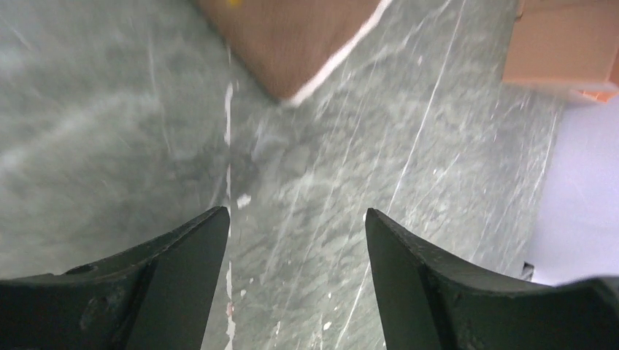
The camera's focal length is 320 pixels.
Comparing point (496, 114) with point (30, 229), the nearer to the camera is point (30, 229).
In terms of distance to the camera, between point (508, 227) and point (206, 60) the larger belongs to point (508, 227).
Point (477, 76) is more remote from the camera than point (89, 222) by 17.8 cm.
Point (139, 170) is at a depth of 14.1 cm.
